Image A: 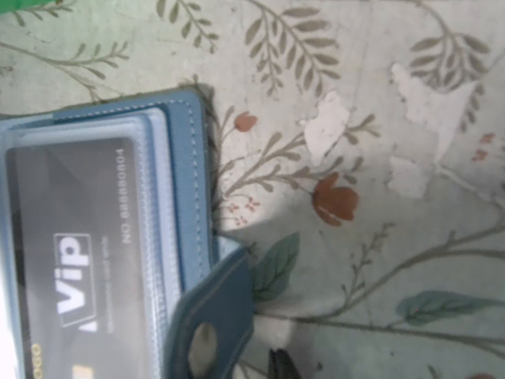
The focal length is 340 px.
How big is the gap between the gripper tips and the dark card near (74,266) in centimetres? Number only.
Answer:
5.9
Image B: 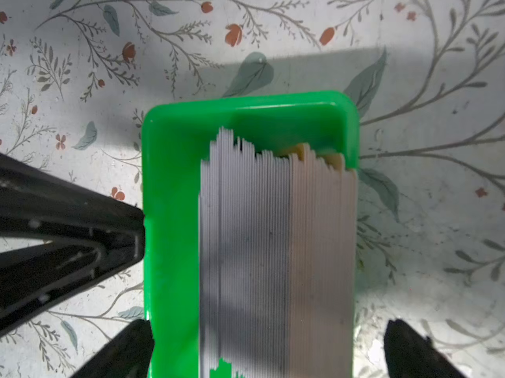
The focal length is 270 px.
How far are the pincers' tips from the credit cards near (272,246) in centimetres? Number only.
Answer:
2.9
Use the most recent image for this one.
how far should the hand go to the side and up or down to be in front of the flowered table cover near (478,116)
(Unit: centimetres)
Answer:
right by 9.0 and up by 6.1
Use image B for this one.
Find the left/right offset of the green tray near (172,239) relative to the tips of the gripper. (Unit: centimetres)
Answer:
left by 4.6
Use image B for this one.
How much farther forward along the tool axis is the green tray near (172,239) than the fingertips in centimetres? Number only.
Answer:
4.4
